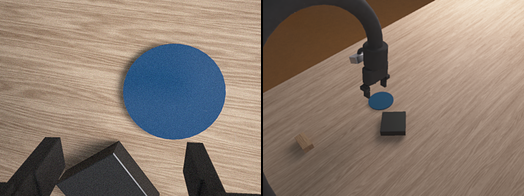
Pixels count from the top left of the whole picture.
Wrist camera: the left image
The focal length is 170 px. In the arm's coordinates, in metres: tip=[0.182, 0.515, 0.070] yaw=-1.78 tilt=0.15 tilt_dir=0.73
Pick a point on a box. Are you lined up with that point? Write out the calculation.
Box: pixel (107, 177)
Where the gripper would land: (140, 106)
Gap right in the picture ≈ -0.029 m
Gap up in the picture ≈ -0.070 m
Picture right, in the arm's axes = (cos(yaw), sin(yaw)) = (cos(-1.78), sin(-1.78)) = (-0.208, -0.978)
Picture up, in the arm's axes = (-sin(yaw), cos(yaw)) = (0.978, -0.208)
Move = gap right × picture right + gap up × picture up = -0.029 × (-0.208, -0.978) + (-0.070) × (0.978, -0.208) = (-0.062, 0.043) m
Target = tip + move = (0.182, 0.515) + (-0.062, 0.043) = (0.120, 0.558) m
Length of the move = √((-0.062)² + 0.043²) = 0.075 m
Lined up (within 0.02 m)? 0.075 ≥ 0.02, so no
